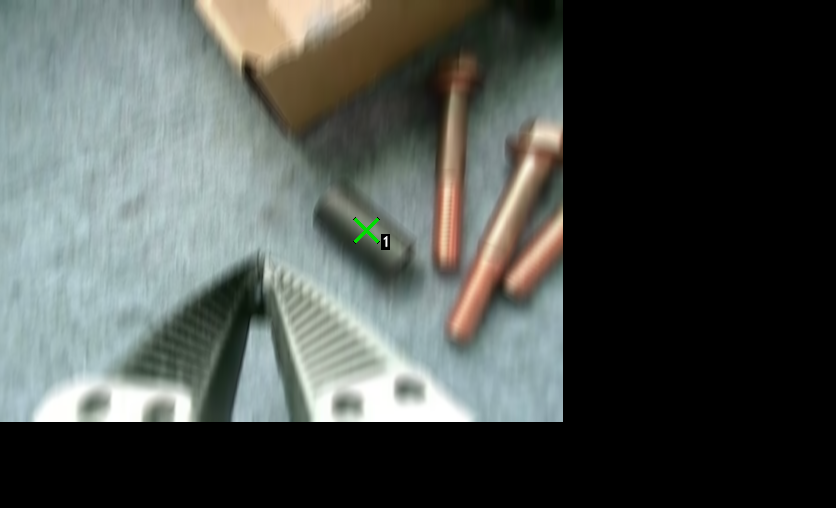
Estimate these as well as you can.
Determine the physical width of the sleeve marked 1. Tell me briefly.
Best guess: 1.7 centimeters.

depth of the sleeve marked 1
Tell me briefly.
Close to 13.5 centimeters.

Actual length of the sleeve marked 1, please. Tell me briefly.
I'd say 3.5 centimeters.

